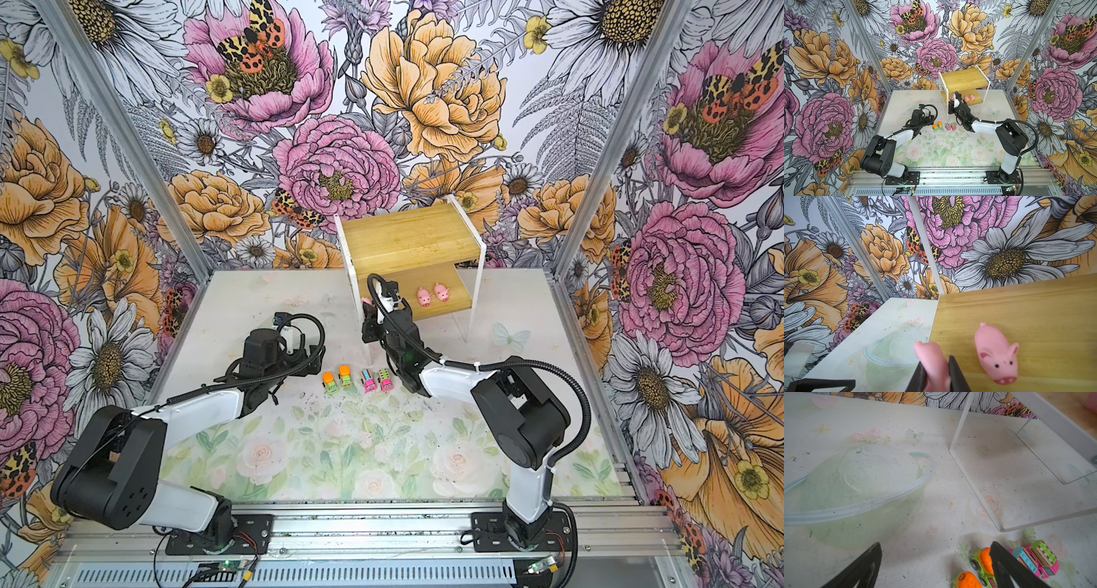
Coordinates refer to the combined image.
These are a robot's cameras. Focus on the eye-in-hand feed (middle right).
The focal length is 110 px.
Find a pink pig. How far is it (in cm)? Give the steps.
Location: (931, 354)
Opposite edges: (924, 369), (948, 363)
Span in the image = √((948 - 924)² + (369 - 363)²) = 25 px
Real span ≈ 1.7 cm
Depth = focal length × real span / span in the image = 110 × 1.7 / 25 = 7.5 cm
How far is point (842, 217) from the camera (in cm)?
48.6
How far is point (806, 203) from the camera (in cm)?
41.2
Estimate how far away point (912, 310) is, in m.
0.506
